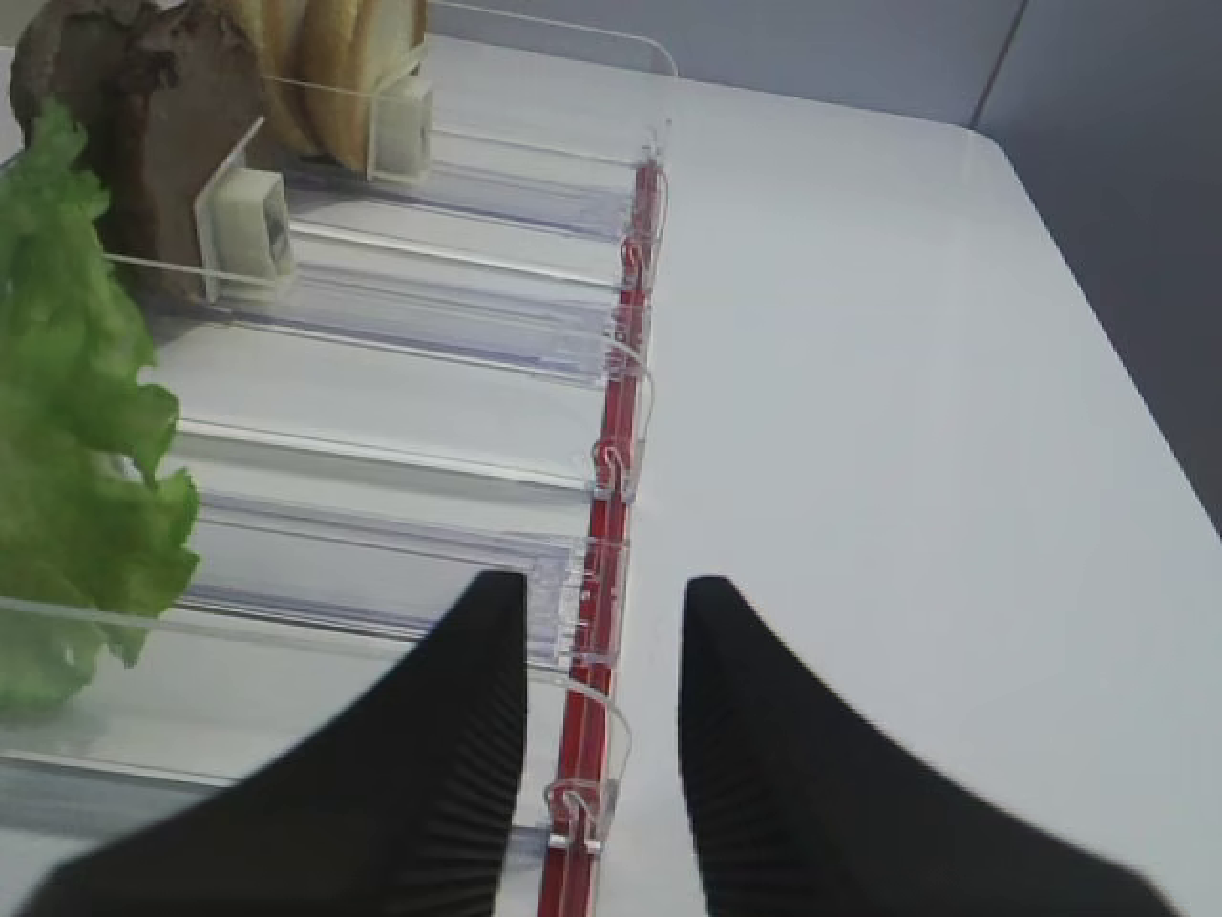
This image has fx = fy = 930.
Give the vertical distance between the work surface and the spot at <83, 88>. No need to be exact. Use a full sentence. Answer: Measured up from the work surface, the spot at <83, 88> is at 0.08 meters.
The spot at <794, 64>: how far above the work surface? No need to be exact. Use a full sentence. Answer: Measured up from the work surface, the spot at <794, 64> is at 0.02 meters.
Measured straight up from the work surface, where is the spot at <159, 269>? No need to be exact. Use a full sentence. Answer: Relative to the work surface, the height of the spot at <159, 269> is 0.03 meters.
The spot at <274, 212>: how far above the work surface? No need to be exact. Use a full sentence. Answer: The spot at <274, 212> is 0.04 meters above the work surface.
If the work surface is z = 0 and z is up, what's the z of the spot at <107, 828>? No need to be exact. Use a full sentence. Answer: Measured up from the work surface, the spot at <107, 828> is at 0.00 meters.
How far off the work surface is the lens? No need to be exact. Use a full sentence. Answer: The camera is 0.20 meters above the work surface.
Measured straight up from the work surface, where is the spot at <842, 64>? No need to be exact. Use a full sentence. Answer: Relative to the work surface, the height of the spot at <842, 64> is 0.02 meters.
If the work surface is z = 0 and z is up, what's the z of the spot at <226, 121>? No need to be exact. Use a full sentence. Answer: Measured up from the work surface, the spot at <226, 121> is at 0.06 meters.
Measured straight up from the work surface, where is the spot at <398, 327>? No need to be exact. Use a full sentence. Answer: Measured up from the work surface, the spot at <398, 327> is at 0.00 meters.
